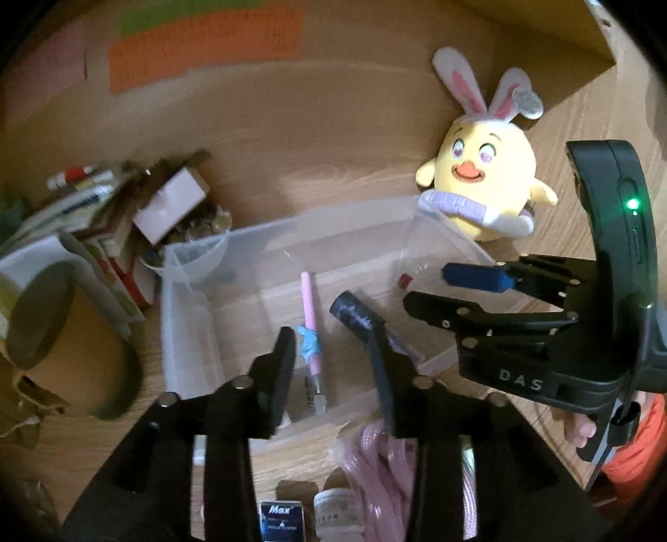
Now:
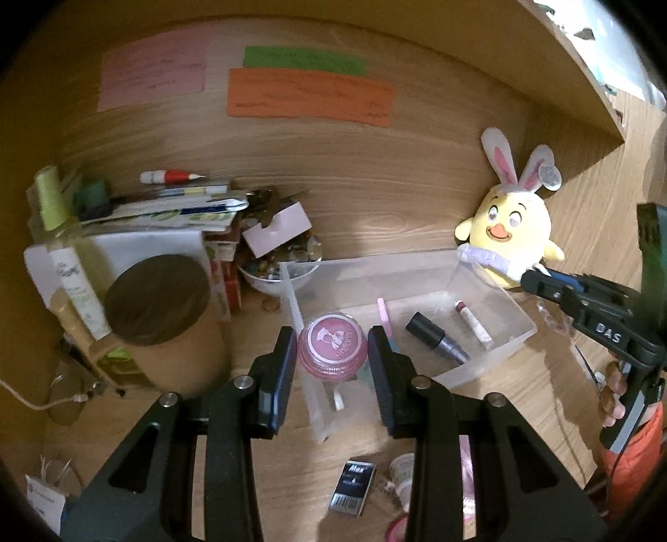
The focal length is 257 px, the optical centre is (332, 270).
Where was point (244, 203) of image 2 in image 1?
[113, 189]
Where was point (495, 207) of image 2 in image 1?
[460, 141]
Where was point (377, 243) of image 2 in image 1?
[313, 201]
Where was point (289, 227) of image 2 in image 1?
[178, 201]
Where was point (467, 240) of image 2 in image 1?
[431, 185]
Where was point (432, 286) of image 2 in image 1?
[384, 246]
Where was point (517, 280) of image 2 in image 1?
[497, 231]
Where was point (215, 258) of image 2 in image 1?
[102, 256]
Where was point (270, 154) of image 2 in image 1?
[160, 123]
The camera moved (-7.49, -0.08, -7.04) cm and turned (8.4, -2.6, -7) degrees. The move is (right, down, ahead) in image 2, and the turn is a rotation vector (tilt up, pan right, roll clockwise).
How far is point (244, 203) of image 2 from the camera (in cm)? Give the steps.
In image 1: (113, 189)
Lens distortion: too large to triangulate
Estimated depth ≈ 21.8 cm
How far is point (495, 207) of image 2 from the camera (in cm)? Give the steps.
In image 1: (460, 141)
Lens distortion: too large to triangulate
Estimated depth ≈ 35.8 cm
